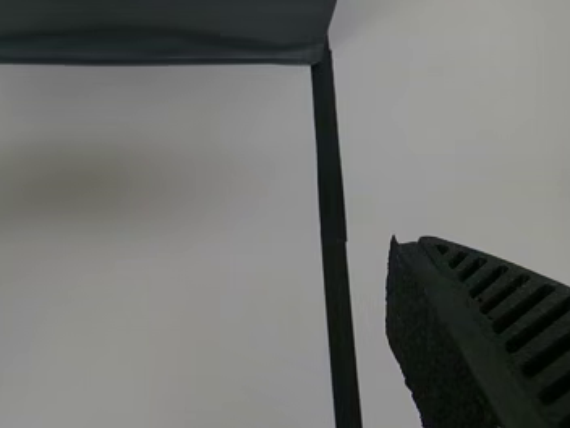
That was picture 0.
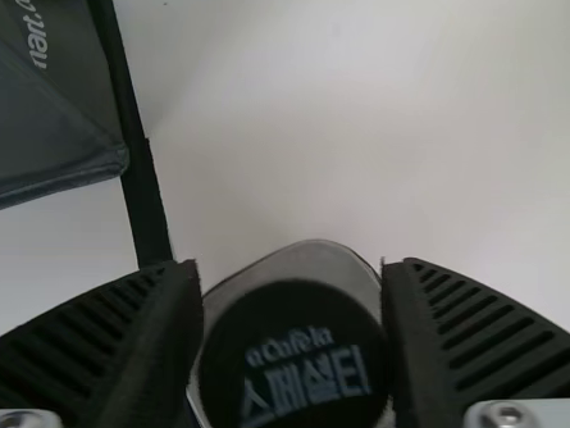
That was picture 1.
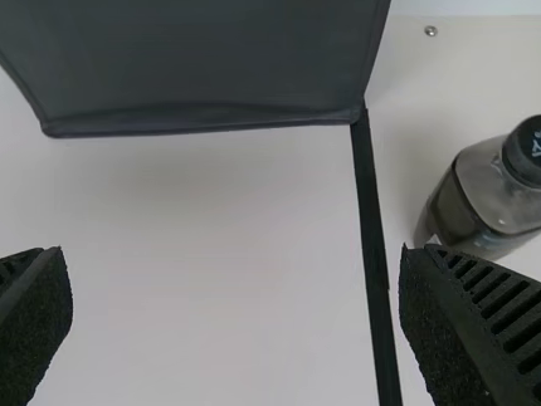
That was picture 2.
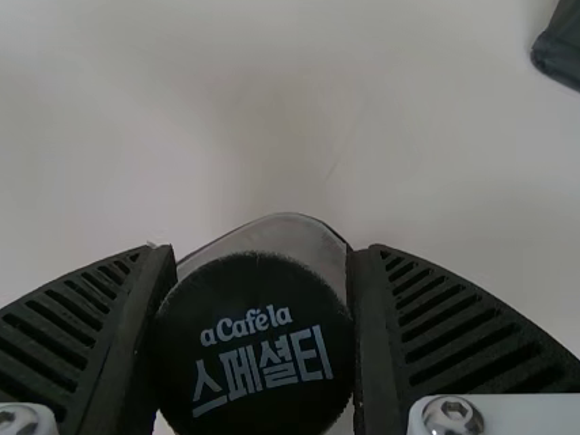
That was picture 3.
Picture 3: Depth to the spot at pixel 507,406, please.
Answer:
65 millimetres
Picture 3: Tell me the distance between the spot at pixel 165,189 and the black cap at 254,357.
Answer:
198 millimetres
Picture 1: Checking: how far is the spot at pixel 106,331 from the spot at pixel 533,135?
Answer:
269 millimetres
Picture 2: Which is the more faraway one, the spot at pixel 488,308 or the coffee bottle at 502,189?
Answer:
The coffee bottle at 502,189
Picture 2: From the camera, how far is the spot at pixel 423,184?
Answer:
445 millimetres
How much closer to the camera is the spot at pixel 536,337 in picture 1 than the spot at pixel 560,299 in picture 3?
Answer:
181 millimetres
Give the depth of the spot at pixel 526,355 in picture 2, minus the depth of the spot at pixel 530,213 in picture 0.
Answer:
-435 millimetres
